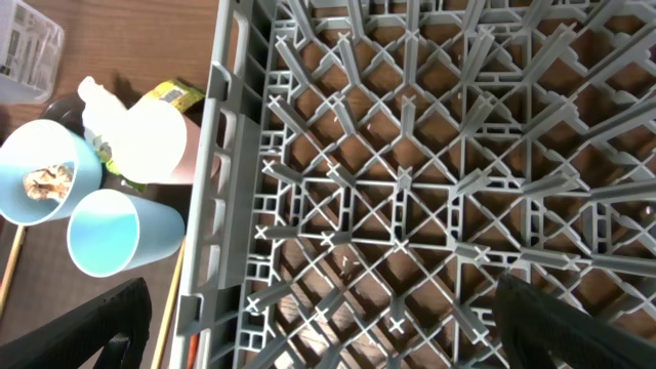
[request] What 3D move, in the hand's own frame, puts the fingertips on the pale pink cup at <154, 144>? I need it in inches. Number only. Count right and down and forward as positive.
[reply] -6.1, 0.8, 8.3
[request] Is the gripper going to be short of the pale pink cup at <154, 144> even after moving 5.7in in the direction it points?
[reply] yes
